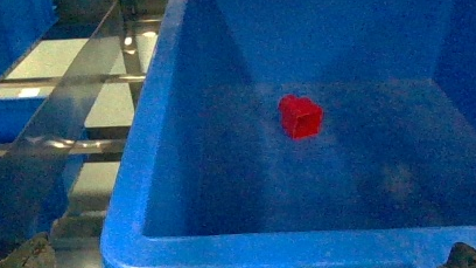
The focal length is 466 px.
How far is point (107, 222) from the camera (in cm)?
18.7
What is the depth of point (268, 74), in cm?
63.7
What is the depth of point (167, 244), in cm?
17.3
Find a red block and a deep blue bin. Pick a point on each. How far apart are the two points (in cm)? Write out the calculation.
Red block: pixel (299, 117), depth ~ 52.2 cm
Deep blue bin: pixel (258, 254), depth ~ 16.5 cm
Offset across the image ~ 11.1 cm
Depth offset = 52.2 - 16.5 = 35.7 cm
Straight-line distance = sqrt(offset across the image**2 + depth offset**2) = sqrt(11.1**2 + 35.7**2) = 37.4 cm
